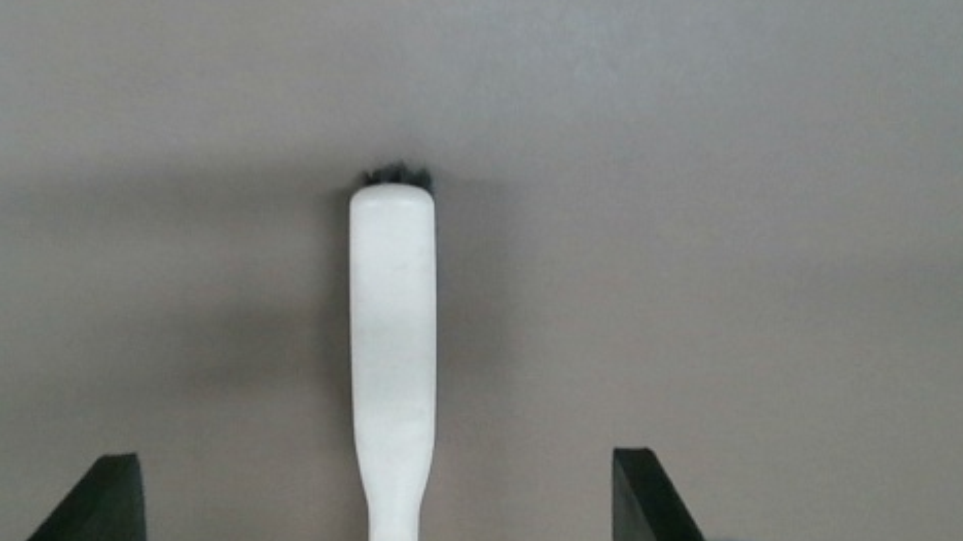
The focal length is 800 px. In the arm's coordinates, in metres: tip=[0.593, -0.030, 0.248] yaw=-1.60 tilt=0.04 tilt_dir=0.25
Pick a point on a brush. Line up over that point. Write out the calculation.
Brush: at (391, 210)
Spot straight below the gripper: (408, 267)
Gap right in the picture ~ -0.007 m
Gap up in the picture ~ 0.026 m
Picture right, in the arm's axes = (cos(yaw), sin(yaw)) = (cos(-1.60), sin(-1.60)) = (-0.029, -1.000)
Picture up, in the arm's axes = (-sin(yaw), cos(yaw)) = (1.000, -0.029)
Move = gap right * picture right + gap up * picture up = -0.007 * (-0.029, -1.000) + 0.026 * (1.000, -0.029) = (0.026, 0.006) m
Goal = tip + move = (0.593, -0.030) + (0.026, 0.006) = (0.619, -0.024) m
Length of the move = sqrt(0.026**2 + 0.006**2) = 0.027 m
Lined up to begin with (within 0.02 m)? 0.027 >= 0.02, so no
